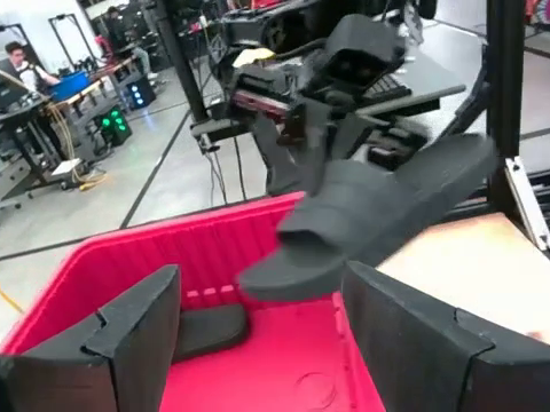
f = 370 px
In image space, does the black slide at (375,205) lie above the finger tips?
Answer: Yes.
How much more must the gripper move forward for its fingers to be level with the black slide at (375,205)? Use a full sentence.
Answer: Along the gripper's pointing direction, the black slide at (375,205) lies ahead of the fingertips by 6.1 in.
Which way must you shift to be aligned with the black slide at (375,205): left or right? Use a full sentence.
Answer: To bring the tool in line with the black slide at (375,205), nudge it right.
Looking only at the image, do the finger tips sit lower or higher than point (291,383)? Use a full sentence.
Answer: In the image, the finger tips appear higher than point (291,383).
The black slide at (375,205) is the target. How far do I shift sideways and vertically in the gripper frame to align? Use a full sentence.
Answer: To line the gripper up with the black slide at (375,205) in its own frame, it should move 3.9 in right and 1.3 in down.
